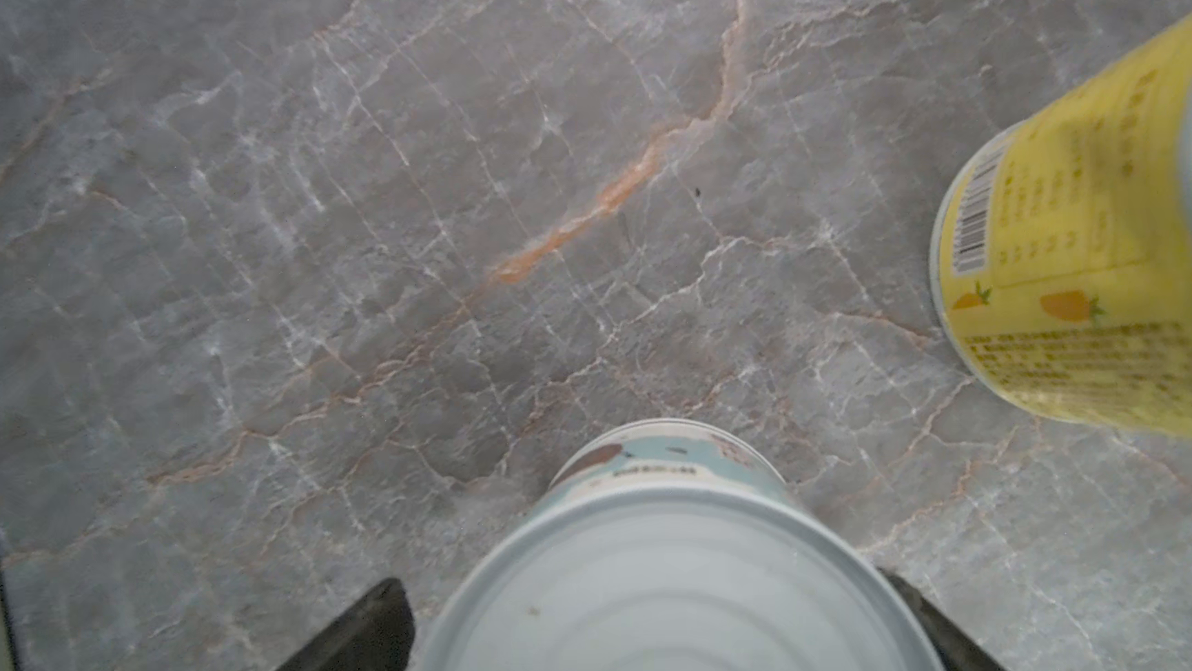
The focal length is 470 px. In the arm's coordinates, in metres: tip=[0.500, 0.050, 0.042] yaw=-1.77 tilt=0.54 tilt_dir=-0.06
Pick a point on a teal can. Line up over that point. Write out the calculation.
Teal can: pixel (664, 631)
Going straight down, the gripper lands at: (633, 607)
Gap right in the image ≈ 0.007 m
Gap up in the image ≈ 0.012 m (as if seen from straight overhead; perspective puts the point's pixel below the landing spot)
Image right, in the arm's axes = (cos(yaw), sin(yaw)) = (cos(-1.77), sin(-1.77)) = (-0.198, -0.980)
Image up, in the arm's axes = (-sin(yaw), cos(yaw)) = (0.980, -0.198)
Move = gap right × image right + gap up × image up = 0.007 × (-0.198, -0.980) + 0.012 × (0.980, -0.198) = (0.010, -0.009) m
New position = tip + move = (0.500, 0.050) + (0.010, -0.009) = (0.510, 0.041) m
Distance to move = √(0.010² + (-0.009)²) = 0.013 m
Lined up before the move (within 0.02 m)? 0.013 < 0.02, so yes
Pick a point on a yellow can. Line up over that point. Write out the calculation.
Yellow can: pixel (1105, 229)
Going straight down, the gripper lands at: (633, 607)
Gap right in the image ≈ 0.081 m
Gap up in the image ≈ 0.065 m
Image right, in the arm's axes = (cos(yaw), sin(yaw)) = (cos(-1.77), sin(-1.77)) = (-0.198, -0.980)
Image up, in the arm's axes = (-sin(yaw), cos(yaw)) = (0.980, -0.198)
Move = gap right × image right + gap up × image up = 0.081 × (-0.198, -0.980) + 0.065 × (0.980, -0.198) = (0.048, -0.092) m
New position = tip + move = (0.500, 0.050) + (0.048, -0.092) = (0.548, -0.042) m
Distance to move = √(0.048² + (-0.092)²) = 0.104 m
Lined up before the move (within 0.02 m)? 0.104 ≥ 0.02, so no
